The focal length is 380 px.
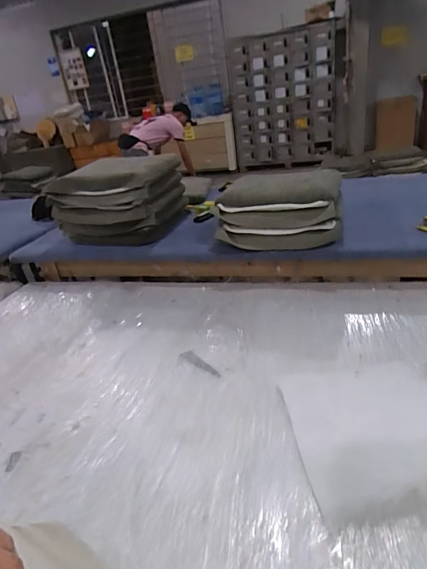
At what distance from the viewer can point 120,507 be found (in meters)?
0.75

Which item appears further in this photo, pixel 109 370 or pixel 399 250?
pixel 399 250

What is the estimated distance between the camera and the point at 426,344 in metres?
1.01

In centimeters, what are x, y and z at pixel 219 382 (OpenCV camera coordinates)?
(1.7, 26.0, 101.1)

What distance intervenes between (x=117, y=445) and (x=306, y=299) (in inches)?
30.36

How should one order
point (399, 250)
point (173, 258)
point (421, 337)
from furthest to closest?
1. point (173, 258)
2. point (399, 250)
3. point (421, 337)

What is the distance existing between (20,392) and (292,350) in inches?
30.40

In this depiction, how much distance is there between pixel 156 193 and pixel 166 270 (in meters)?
0.33

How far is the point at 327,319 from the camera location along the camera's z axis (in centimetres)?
118.3

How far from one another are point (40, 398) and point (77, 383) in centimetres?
10.0

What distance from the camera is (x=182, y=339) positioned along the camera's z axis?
120.7cm

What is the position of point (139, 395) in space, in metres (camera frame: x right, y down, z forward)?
(-0.197, 0.295, 1.017)

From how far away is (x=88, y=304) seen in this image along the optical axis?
5.005 feet

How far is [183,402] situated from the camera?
97.4 cm

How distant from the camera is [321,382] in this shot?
0.96 metres

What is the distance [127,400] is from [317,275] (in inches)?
32.51

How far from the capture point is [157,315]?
139.0 centimetres

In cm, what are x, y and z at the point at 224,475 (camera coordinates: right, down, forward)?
(2.2, 39.3, 78.3)

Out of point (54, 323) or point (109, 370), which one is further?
point (54, 323)

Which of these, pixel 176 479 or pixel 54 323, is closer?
pixel 176 479

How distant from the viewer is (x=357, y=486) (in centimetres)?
70.2

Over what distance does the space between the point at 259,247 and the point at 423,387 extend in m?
0.71

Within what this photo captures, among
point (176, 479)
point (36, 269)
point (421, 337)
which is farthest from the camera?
point (36, 269)
